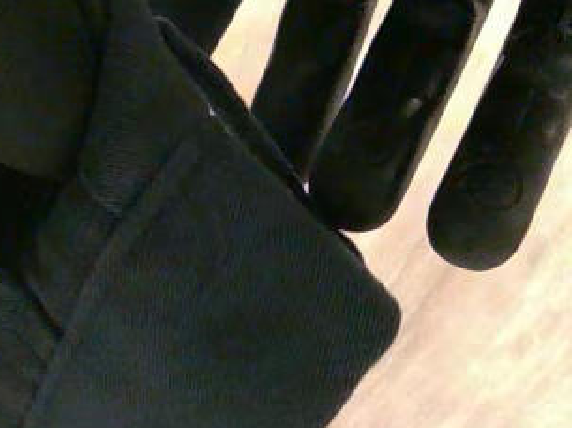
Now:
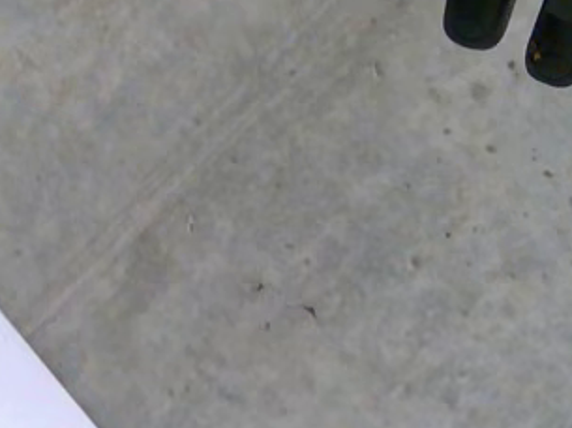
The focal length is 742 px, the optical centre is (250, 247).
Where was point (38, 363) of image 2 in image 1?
out of view
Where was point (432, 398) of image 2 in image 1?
out of view
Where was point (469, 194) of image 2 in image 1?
out of view
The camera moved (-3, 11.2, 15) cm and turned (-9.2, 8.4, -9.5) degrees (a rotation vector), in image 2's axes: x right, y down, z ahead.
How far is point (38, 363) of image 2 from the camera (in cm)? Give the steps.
Same point in image 1: out of view, so can't triangulate
Depth by eye ≈ 53.5 cm
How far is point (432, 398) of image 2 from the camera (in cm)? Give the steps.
Same point in image 1: out of view, so can't triangulate
Depth by eye ≈ 48.3 cm
